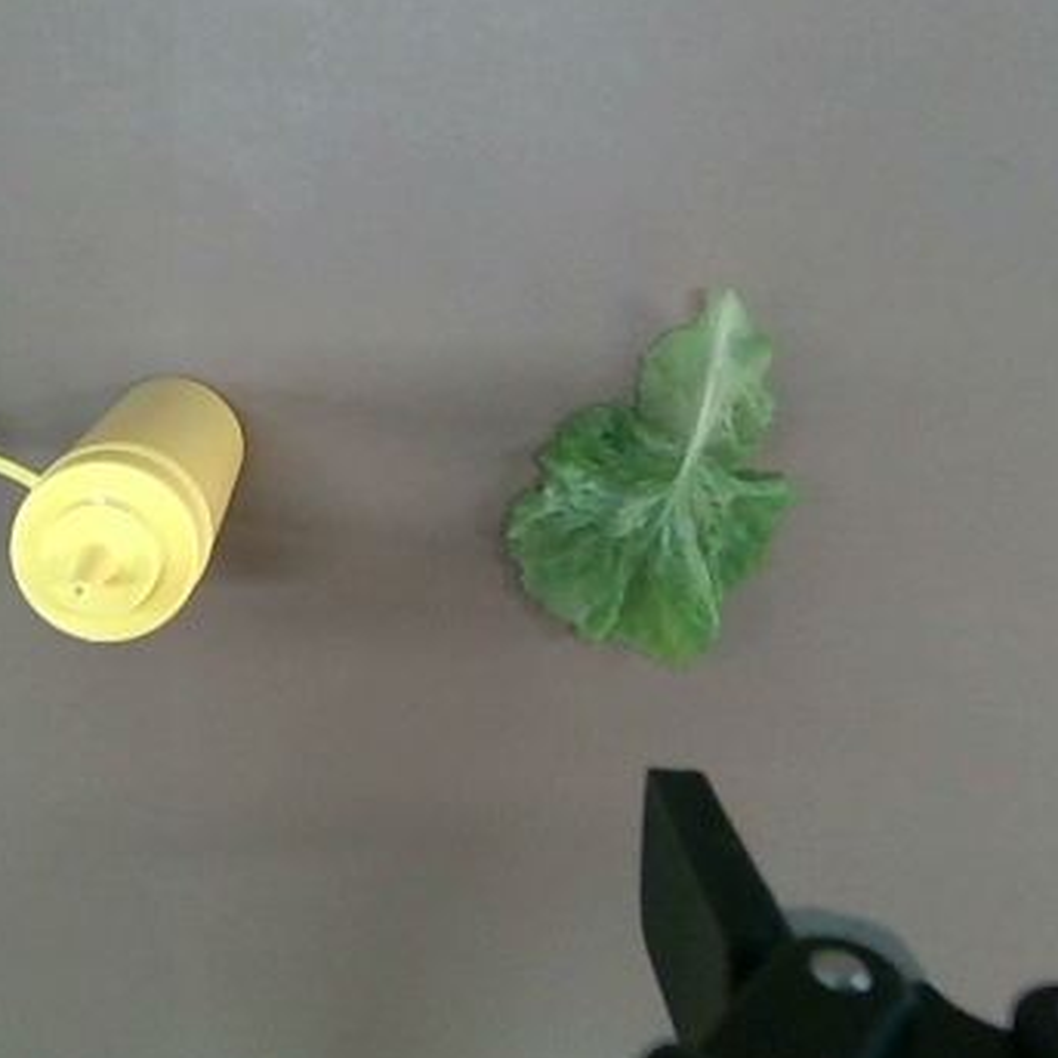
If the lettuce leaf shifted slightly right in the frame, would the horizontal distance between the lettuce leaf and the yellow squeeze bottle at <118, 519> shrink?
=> no
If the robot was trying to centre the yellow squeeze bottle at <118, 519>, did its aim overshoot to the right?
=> yes
